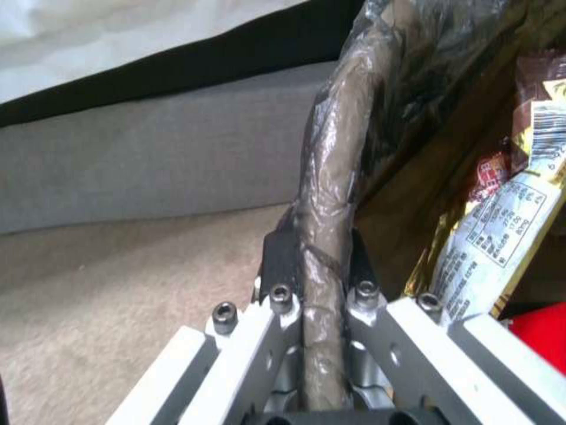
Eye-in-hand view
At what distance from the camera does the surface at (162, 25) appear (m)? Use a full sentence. From where the picture was taken, the surface at (162, 25) is about 0.310 m away.
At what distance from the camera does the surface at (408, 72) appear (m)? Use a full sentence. From where the picture was taken, the surface at (408, 72) is about 0.140 m away.
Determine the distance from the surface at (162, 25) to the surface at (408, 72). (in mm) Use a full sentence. Between the surface at (162, 25) and the surface at (408, 72), the distance is 275 mm.
